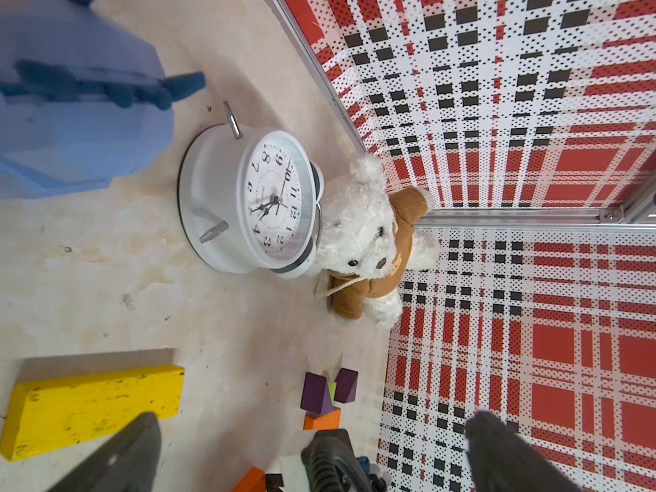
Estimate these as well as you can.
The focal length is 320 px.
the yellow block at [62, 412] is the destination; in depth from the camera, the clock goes closer
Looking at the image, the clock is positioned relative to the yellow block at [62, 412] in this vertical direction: up.
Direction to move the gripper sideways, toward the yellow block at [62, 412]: left.
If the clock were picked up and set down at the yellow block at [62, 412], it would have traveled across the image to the left.
